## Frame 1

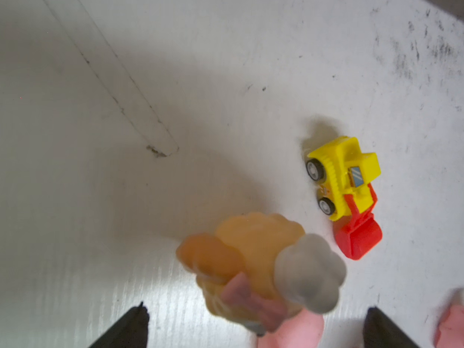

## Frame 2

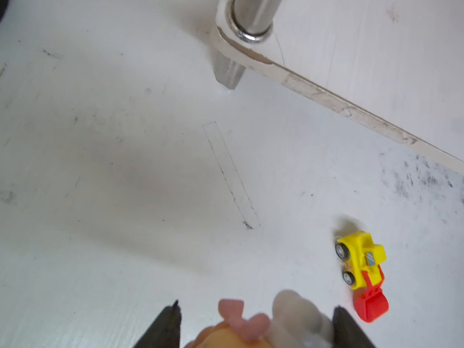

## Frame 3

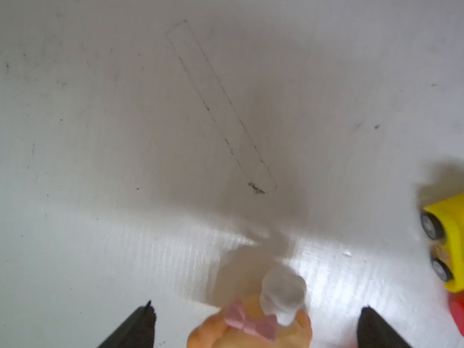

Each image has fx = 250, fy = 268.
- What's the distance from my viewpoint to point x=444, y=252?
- Roughly 0.109 meters.
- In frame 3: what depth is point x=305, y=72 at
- Roughly 0.119 meters.
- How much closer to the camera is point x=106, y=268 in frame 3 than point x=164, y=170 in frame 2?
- 0.043 meters.
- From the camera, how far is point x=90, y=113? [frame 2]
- Roughly 0.190 meters.
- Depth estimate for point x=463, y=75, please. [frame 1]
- Roughly 0.188 meters.
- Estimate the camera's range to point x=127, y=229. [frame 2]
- Roughly 0.182 meters.
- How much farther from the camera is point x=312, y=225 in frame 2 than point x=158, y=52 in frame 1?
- 0.093 meters.
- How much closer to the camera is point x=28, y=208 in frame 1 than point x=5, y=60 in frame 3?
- 0.028 meters.
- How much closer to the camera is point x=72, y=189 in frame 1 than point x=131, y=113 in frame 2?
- 0.078 meters.
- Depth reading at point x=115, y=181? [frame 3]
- Roughly 0.143 meters.
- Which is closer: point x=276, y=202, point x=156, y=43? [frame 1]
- Point x=156, y=43.
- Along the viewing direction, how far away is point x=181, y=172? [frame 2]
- Roughly 0.198 meters.
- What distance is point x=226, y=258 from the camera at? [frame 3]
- Roughly 0.140 meters.
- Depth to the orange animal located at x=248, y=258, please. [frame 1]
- Roughly 0.087 meters.
